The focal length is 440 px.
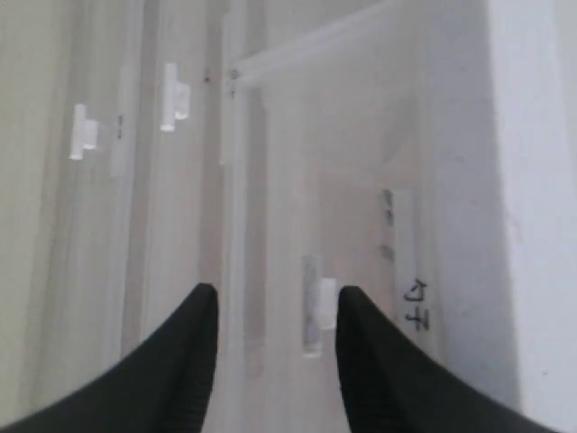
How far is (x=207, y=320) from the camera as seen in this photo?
3.89 inches

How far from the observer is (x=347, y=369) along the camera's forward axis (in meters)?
0.106

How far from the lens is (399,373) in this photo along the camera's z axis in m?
0.077

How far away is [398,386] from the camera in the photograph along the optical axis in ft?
0.238

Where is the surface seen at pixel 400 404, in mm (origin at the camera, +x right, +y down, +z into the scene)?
(17, 31, 68)

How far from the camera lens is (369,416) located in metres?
0.087

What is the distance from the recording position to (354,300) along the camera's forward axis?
0.105 metres

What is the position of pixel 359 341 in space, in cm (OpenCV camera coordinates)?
(1.5, 3.1, 9.5)

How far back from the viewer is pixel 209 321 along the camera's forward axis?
101 millimetres

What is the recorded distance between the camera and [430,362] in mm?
81

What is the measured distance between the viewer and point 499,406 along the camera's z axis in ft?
0.222
